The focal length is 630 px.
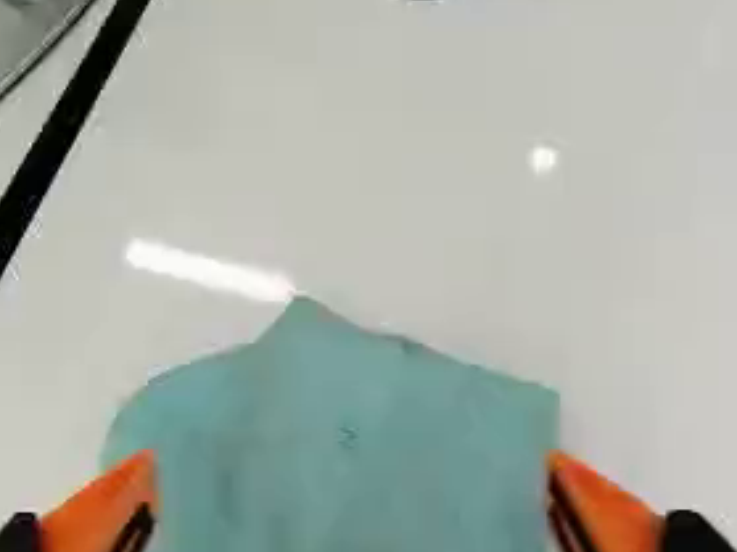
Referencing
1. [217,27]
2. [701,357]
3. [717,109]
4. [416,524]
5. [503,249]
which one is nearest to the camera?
[416,524]

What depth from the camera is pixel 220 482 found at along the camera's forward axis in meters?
0.253

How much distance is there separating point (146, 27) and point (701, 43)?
1.128 feet

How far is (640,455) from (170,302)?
0.237 m

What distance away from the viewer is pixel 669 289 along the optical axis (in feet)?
1.039

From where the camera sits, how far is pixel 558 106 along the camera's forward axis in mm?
379

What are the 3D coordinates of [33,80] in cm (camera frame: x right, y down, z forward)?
(-25.5, -14.6, 48.3)

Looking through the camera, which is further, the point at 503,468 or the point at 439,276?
the point at 439,276

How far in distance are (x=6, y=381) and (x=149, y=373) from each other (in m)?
0.073

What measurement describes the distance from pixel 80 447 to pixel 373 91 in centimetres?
25.8

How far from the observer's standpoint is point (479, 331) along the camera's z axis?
1.017 feet

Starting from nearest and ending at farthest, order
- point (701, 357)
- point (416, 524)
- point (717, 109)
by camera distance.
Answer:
point (416, 524) < point (701, 357) < point (717, 109)

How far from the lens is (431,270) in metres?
0.328

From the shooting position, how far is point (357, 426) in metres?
0.259

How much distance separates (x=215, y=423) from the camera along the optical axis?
10.75 inches

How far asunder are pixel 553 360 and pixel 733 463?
8.6 cm

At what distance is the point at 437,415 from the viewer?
0.869ft

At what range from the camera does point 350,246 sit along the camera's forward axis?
0.337 metres

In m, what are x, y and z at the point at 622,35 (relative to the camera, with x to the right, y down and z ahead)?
(0.151, -0.142, 0.403)

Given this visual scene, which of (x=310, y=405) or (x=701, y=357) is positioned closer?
(x=310, y=405)

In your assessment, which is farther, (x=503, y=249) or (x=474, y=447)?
(x=503, y=249)

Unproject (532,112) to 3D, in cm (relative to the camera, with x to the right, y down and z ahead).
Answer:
(9.2, -9.2, 37.8)

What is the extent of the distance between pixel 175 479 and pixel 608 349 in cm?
20.8
